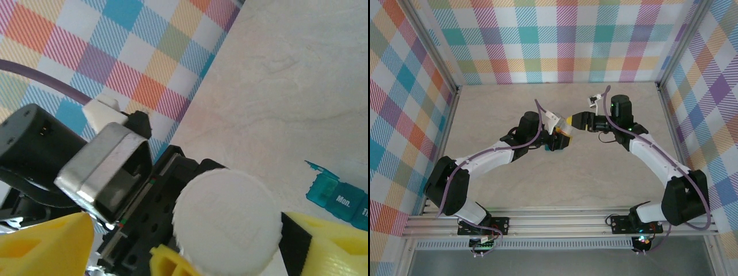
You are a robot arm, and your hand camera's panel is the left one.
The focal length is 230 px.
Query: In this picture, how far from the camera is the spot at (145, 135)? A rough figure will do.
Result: Roughly 14 cm.
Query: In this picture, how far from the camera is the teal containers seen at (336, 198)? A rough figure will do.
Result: Roughly 26 cm.
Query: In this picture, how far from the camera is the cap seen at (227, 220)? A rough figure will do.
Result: Roughly 8 cm.
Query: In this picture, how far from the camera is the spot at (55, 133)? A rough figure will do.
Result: Roughly 17 cm.
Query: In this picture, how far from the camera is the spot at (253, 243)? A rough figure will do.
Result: Roughly 8 cm.
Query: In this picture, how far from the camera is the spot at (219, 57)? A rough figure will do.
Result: Roughly 68 cm.
